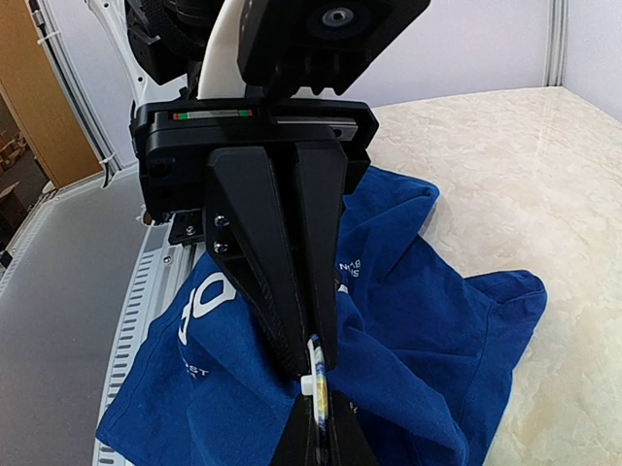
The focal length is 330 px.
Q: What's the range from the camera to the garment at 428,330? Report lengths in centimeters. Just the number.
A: 23.9
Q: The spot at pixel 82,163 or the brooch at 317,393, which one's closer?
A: brooch at 317,393
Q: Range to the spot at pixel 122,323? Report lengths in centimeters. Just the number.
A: 30.7
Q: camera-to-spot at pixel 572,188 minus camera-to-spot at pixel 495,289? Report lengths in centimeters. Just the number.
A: 7.8
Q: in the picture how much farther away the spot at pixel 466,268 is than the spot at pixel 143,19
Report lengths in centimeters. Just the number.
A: 12.2
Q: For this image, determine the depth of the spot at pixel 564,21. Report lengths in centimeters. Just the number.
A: 48.0
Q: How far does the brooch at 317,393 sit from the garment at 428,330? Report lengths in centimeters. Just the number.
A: 17.9
